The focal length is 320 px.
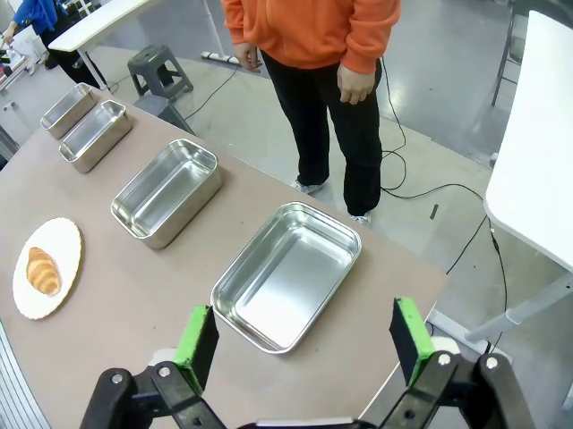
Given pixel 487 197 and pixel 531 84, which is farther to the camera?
pixel 531 84

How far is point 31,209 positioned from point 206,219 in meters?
0.517

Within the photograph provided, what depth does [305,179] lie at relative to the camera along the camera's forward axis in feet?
4.835

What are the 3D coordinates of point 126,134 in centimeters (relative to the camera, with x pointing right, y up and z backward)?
(-37.7, 20.3, -67.8)

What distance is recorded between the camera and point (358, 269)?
428 millimetres

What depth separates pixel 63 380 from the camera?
401 millimetres

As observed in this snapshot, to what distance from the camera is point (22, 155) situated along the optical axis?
775mm

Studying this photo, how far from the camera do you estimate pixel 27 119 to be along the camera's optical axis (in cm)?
261.8

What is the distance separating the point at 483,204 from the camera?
134.6 cm

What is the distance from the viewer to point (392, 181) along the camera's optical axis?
149.4 centimetres

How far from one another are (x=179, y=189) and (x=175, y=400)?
519 millimetres

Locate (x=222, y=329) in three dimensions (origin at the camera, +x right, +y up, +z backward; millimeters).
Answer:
(-87, -146, -413)

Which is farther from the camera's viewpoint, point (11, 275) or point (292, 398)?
point (11, 275)

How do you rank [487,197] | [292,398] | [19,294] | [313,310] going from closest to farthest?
[292,398] < [313,310] < [487,197] < [19,294]

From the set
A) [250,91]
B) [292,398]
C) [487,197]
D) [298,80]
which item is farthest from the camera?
[250,91]

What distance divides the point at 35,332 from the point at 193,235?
1.254 ft

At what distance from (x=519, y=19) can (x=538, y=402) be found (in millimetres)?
3243

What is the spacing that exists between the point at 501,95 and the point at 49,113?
237.9 centimetres

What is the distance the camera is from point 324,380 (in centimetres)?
35.9

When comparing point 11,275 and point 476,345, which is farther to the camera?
point 476,345

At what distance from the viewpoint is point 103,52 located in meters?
3.087

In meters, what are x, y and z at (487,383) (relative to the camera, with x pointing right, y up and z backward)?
(0.059, -0.048, -0.074)

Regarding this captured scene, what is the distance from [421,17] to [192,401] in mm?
3081
